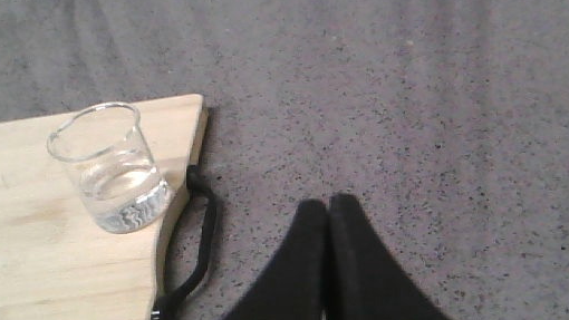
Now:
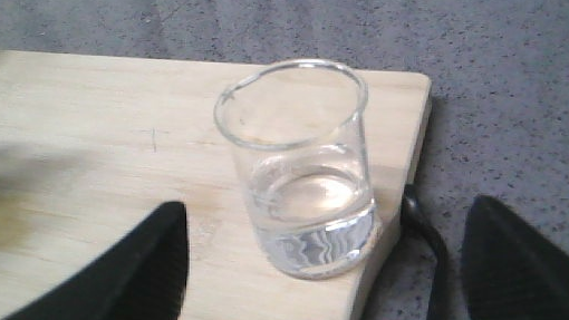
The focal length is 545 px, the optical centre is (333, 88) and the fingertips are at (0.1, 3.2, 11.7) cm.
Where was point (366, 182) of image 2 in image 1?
[154, 168]
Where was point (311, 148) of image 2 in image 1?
[113, 154]
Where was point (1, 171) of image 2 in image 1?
out of view
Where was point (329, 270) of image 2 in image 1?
[142, 223]
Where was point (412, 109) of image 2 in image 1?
[191, 119]
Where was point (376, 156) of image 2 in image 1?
[168, 153]
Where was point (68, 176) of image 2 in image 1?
out of view
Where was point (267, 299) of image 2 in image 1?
[106, 250]
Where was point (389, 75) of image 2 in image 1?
[175, 99]
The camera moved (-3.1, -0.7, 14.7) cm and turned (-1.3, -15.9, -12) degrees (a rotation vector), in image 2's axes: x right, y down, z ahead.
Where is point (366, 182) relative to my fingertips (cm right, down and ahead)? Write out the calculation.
Match in image 1: (154, 168)
Lens distortion: small
Corrected for the turn = (154, 168) rotated by (1.3, 15.9, 12) degrees = (300, 130)
Parallax in x = 300 - 366 = -66 px
Pixels from centre = 300 - 333 = -33 px
Depth = (focal length * move right - pixels from centre * move ahead) / parallax = (545 * (-3.1) - (-33) * 14.7) / (-66) = (-1689.5 - (-485.1)) / (-66) = -1204.4 / (-66) = 18.2 cm
Right of the camera = (x - centre x) * depth / focal length = (366 - 333) * 18.2 / 545 = 1.1 cm
Down from the camera = (y - centre y) * depth / focal length = (182 - 88) * 18.2 / 545 = 3.1 cm
Offset = (right, down, depth) - fingertips = (1.1, 3.1, 18.2) - (0.1, 3.2, 11.7) = (1.0, -0.1, 6.5) cm
Between the fingers? no
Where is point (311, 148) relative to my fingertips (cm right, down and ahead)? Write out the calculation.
Match in image 1: (113, 154)
Lens distortion: small
Corrected for the turn = (113, 154) rotated by (1.3, 15.9, 12) degrees = (267, 109)
Parallax in x = 267 - 311 = -44 px
Pixels from centre = 267 - 333 = -66 px
Depth = (focal length * move right - pixels from centre * move ahead) / parallax = (545 * (-3.1) - (-66) * 14.7) / (-44) = (-1689.5 - (-970.2)) / (-44) = -719.3 / (-44) = 16.3 cm
Right of the camera = (x - centre x) * depth / focal length = (311 - 333) * 16.3 / 545 = -0.7 cm
Down from the camera = (y - centre y) * depth / focal length = (148 - 88) * 16.3 / 545 = 1.8 cm
Offset = (right, down, depth) - fingertips = (-0.7, 1.8, 16.3) - (0.1, 3.2, 11.7) = (-0.8, -1.4, 4.6) cm
Between the fingers? no
